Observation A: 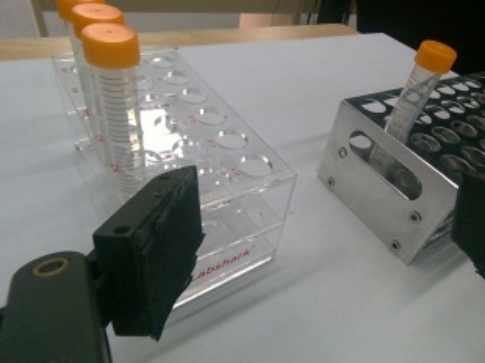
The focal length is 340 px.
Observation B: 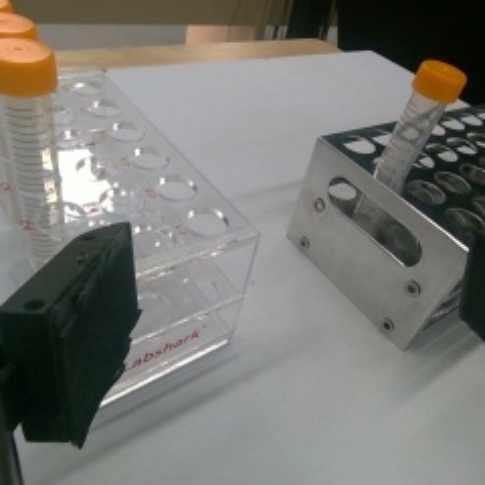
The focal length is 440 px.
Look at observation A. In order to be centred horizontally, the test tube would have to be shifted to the right.
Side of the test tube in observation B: left.
